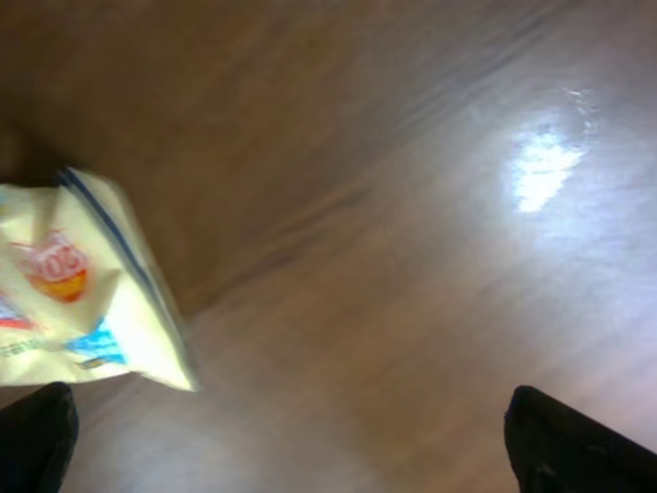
Which of the two, the spot at column 149, row 132 or the spot at column 637, row 347, is further from the camera?
Answer: the spot at column 637, row 347
Which has the larger depth value, the spot at column 44, row 264 or the spot at column 389, row 393?
Answer: the spot at column 389, row 393
the depth at the spot at column 55, row 351?
Answer: ~204 mm
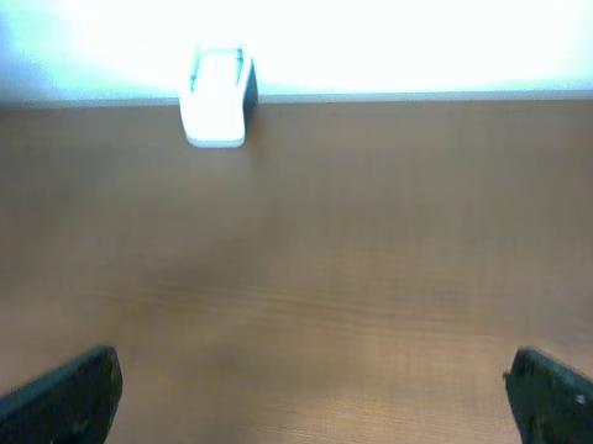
Which of the two, the spot at column 493, row 262 or the spot at column 87, row 154, is further from the camera?
Answer: the spot at column 87, row 154
Which has the larger depth value, the spot at column 529, row 296 or the spot at column 341, row 170?
Answer: the spot at column 341, row 170
the depth at the spot at column 582, row 269?
Answer: ~349 mm
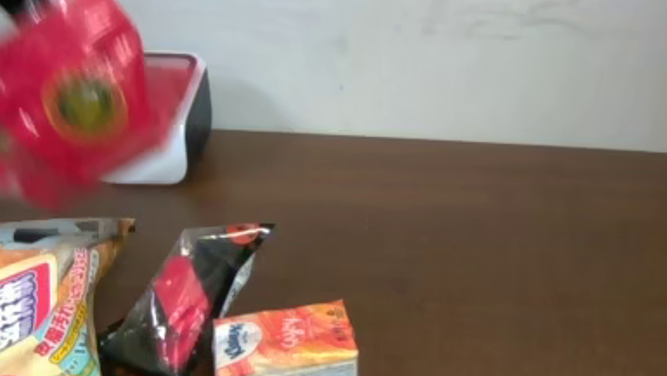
Which of the two, the spot at column 52, row 40 or the spot at column 30, row 333, is further from the camera?
Answer: the spot at column 30, row 333
Which has the larger depth value, the spot at column 508, row 44 or the spot at column 461, row 309?
Answer: the spot at column 508, row 44
the depth at the spot at column 548, row 4?
Answer: ~549 mm
